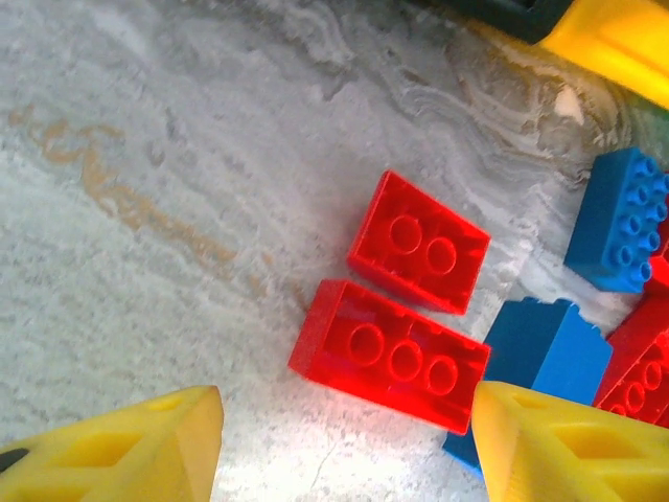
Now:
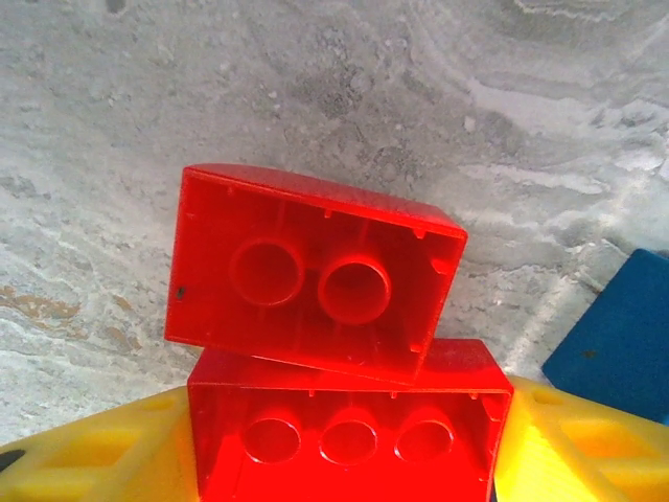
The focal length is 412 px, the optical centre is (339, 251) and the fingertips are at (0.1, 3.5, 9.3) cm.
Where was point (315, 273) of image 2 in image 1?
[425, 241]
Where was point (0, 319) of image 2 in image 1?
[173, 249]
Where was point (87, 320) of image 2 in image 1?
[237, 266]
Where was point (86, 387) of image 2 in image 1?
[210, 323]
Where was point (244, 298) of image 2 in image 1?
[393, 245]
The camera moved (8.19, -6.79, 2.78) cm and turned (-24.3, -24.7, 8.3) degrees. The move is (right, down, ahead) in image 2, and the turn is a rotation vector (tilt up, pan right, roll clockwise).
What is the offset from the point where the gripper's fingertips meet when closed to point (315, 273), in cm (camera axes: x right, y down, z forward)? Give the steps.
Same point in image 1: (425, 241)
Lens distortion: small
With the camera's turn undone = (425, 241) rotated by (24.3, 24.7, -8.3) degrees = (656, -11)
Shift in x = 656 - 315 = 341 px
Pixels from centre = 656 - 339 = 317 px
Depth = (focal length * move right - pixels from centre * move ahead) / shift = (412 * 8.19 - 317 * 2.78) / 341 = (3374.28 - 881.26) / 341 = 2493.02 / 341 = 7.3 cm
Right of the camera = (x - centre x) * depth / focal length = (315 - 339) * 7.3 / 412 = -0.4 cm
Down from the camera = (y - centre y) * depth / focal length = (273 - 251) * 7.3 / 412 = 0.4 cm
Offset = (right, down, depth) - fingertips = (-0.4, 0.4, 7.3) - (0.1, 3.5, 9.3) = (-0.5, -3.1, -2.0) cm
Is that point where the fingertips would close? no
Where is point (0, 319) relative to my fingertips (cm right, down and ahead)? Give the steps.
Same point in image 1: (173, 249)
Lens distortion: small
With the camera's turn undone = (173, 249) rotated by (24.3, 24.7, -8.3) degrees = (343, 80)
Shift in x = 343 - 0 = 343 px
Pixels from centre = 343 - 339 = 4 px
Depth = (focal length * move right - pixels from centre * move ahead) / shift = (412 * 8.19 - 4 * 2.78) / 343 = (3374.28 - 11.12) / 343 = 3363.16 / 343 = 9.8 cm
Right of the camera = (x - centre x) * depth / focal length = (0 - 339) * 9.8 / 412 = -8.1 cm
Down from the camera = (y - centre y) * depth / focal length = (319 - 251) * 9.8 / 412 = 1.6 cm
Offset = (right, down, depth) - fingertips = (-8.1, 1.6, 9.8) - (0.1, 3.5, 9.3) = (-8.2, -1.9, 0.5) cm
Is that point where the fingertips would close? no
